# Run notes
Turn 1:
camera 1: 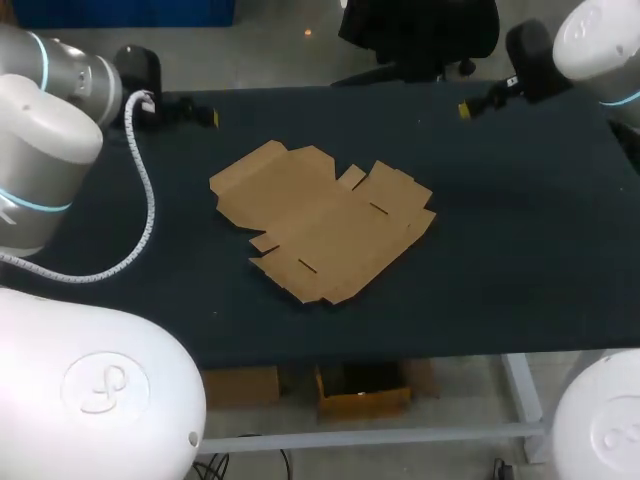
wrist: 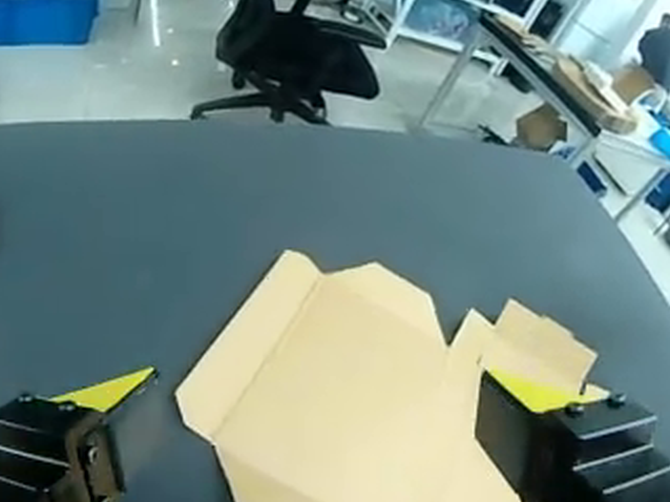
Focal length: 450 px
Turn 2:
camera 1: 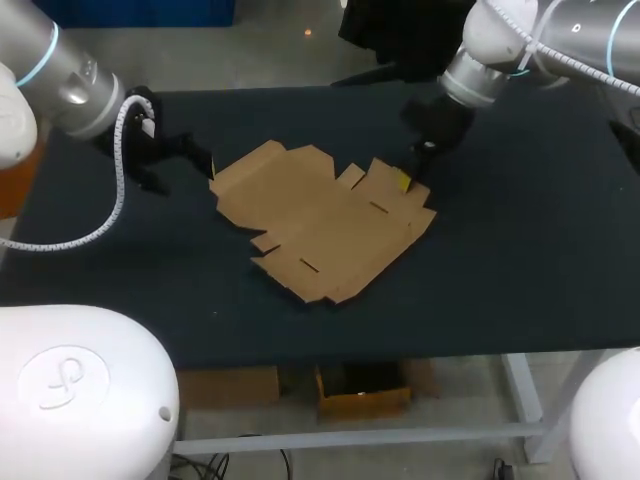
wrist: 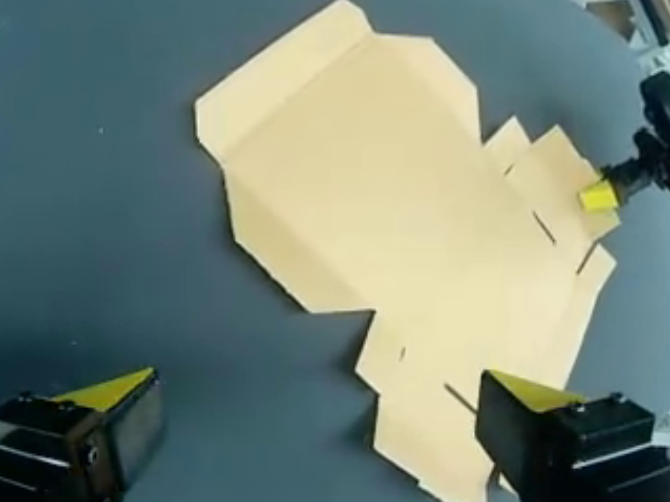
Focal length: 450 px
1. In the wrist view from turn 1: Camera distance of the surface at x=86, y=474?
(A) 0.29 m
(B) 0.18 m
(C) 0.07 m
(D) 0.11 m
(C)
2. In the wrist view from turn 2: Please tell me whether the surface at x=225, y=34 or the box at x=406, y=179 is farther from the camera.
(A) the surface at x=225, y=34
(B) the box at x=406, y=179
(B)
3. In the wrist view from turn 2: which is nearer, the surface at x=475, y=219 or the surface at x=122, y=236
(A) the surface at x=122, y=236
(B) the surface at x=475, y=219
(A)
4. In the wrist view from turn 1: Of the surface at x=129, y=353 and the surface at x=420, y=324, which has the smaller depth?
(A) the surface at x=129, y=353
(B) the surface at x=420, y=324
(A)
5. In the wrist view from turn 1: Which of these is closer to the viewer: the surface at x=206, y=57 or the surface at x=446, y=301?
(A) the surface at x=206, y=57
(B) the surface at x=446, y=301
(B)
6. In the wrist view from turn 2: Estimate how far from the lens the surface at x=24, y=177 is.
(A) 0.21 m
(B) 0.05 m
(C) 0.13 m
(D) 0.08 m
(A)
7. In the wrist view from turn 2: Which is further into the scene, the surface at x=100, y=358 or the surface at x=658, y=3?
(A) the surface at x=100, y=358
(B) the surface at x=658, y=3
(B)
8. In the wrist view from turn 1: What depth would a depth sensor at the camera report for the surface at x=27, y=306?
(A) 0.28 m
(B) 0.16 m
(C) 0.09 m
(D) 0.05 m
(A)
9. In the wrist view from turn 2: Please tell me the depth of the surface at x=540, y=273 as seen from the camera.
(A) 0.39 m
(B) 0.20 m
(A)
